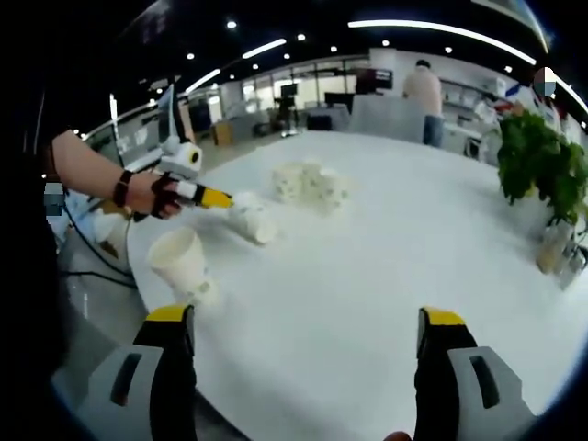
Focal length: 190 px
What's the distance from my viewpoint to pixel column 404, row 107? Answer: 83.7 cm
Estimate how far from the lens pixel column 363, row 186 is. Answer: 48.1 cm
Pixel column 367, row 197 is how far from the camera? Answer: 43.2 cm
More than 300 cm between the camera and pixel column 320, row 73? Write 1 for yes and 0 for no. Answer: 1
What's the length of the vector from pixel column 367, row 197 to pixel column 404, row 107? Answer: 82.2 cm
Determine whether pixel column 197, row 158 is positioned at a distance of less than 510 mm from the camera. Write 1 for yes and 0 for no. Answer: 1
